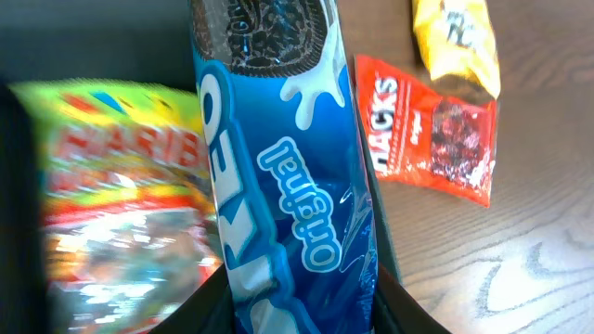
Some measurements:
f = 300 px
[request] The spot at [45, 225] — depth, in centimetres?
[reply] 16 centimetres
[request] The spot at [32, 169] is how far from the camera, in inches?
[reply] 7 inches
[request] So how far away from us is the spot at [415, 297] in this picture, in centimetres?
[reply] 27 centimetres
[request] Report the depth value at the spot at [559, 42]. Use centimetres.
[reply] 43 centimetres
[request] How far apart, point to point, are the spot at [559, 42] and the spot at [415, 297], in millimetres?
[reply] 436 millimetres
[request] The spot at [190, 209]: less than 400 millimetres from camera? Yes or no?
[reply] yes
